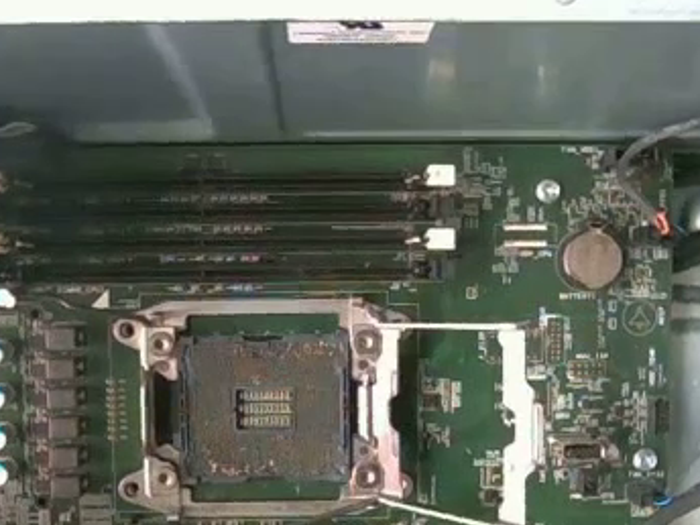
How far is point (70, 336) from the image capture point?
27.2 cm

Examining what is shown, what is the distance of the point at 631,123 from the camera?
268mm

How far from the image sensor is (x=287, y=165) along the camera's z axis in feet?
0.932

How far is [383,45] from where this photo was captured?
18.6 cm

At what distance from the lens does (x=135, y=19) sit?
133mm

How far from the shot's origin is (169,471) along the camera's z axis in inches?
10.63

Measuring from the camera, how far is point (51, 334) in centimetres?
27.2

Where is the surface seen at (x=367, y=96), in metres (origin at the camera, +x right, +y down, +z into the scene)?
(0.005, -0.046, 0.233)

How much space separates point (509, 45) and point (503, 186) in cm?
10.5

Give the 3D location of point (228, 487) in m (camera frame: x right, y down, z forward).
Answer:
(-0.043, 0.079, 0.277)

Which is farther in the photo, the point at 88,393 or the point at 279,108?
the point at 88,393

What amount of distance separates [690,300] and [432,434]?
0.109 m

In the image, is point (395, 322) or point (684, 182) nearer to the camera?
point (395, 322)

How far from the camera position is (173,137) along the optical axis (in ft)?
0.909

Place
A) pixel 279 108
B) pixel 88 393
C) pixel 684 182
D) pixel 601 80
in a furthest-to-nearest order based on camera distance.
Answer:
pixel 684 182
pixel 88 393
pixel 279 108
pixel 601 80

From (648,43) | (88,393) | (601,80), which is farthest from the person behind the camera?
(88,393)

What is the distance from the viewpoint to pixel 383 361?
272 millimetres

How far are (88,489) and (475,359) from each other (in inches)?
5.70

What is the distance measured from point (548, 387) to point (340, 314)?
7.9 cm

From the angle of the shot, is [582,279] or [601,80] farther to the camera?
[582,279]

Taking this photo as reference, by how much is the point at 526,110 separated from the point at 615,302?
0.264 feet

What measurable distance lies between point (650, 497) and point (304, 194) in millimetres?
162

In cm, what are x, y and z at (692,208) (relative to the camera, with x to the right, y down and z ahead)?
(12.8, -2.0, 30.6)
